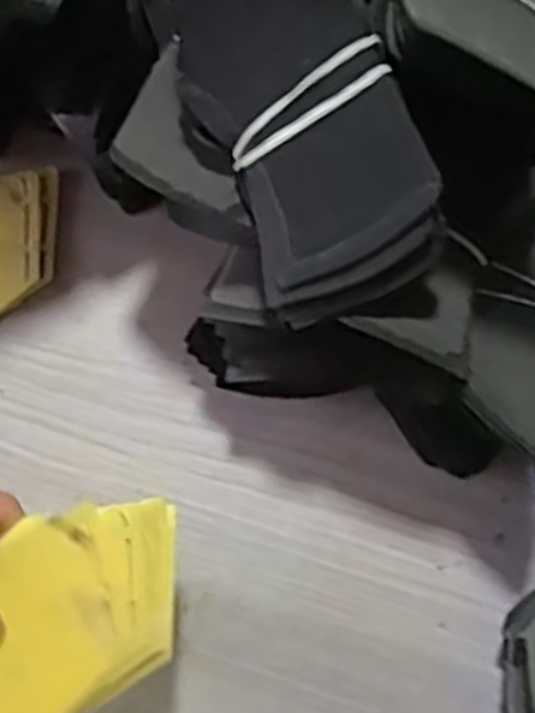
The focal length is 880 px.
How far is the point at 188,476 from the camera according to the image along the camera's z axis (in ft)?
1.479

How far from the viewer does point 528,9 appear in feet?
1.203

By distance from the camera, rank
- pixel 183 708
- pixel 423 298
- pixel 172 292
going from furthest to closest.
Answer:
pixel 172 292 → pixel 183 708 → pixel 423 298

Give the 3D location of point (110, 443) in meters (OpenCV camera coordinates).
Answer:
(-0.083, 0.046, 0.455)

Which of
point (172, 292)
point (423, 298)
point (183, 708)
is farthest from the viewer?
point (172, 292)

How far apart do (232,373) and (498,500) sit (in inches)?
6.02

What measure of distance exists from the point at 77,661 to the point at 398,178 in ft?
0.794

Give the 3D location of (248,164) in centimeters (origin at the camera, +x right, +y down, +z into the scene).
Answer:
(-0.8, -7.6, 35.1)

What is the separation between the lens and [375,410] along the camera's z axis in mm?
468

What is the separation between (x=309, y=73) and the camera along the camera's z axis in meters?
0.335

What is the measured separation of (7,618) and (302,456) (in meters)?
0.168

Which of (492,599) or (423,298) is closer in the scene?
(423,298)

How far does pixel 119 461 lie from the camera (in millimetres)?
452

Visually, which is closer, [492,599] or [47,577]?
[47,577]

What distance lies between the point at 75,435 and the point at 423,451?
0.179 metres

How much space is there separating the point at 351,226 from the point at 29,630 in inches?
8.57

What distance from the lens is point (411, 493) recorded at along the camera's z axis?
0.454 m

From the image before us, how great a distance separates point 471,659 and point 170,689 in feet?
0.485

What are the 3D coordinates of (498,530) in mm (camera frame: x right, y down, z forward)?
(116, 88, 449)

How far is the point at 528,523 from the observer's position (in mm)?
448

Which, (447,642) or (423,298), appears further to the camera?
(447,642)

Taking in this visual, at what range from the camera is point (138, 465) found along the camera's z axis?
0.452m

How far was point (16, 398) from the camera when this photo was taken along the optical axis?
1.503ft
